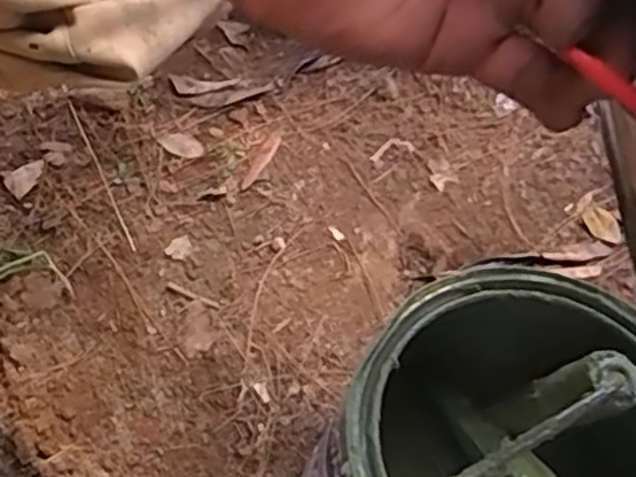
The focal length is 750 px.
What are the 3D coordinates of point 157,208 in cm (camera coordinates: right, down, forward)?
(-13.1, -2.5, 60.3)

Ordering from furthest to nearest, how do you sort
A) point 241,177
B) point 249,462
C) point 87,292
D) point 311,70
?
point 311,70 > point 241,177 > point 87,292 > point 249,462

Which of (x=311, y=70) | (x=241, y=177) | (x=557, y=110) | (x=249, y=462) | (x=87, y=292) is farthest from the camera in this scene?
(x=311, y=70)

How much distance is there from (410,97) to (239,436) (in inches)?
13.49

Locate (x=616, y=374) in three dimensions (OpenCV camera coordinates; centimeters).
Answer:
(12.7, 5.9, 33.8)

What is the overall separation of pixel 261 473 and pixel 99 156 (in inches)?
11.67

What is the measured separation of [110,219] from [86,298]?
0.07 metres

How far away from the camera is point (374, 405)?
33.4 cm

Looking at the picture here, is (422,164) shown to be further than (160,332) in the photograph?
Yes

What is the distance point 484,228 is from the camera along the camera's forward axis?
0.63m

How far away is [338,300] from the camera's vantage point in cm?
58.4

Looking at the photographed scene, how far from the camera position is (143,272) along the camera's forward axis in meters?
0.57

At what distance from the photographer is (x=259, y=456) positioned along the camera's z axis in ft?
1.65

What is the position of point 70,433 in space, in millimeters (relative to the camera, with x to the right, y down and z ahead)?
(-170, 134, 494)

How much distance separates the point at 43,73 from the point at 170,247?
18.7 cm

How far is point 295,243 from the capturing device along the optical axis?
0.60 m

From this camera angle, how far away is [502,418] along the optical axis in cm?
39.2

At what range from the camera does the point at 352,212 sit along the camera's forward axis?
624mm

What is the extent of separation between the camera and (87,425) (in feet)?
1.64

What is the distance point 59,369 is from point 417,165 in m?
0.34

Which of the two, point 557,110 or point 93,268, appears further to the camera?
point 93,268

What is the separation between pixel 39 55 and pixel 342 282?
0.926ft

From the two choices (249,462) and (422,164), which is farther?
(422,164)
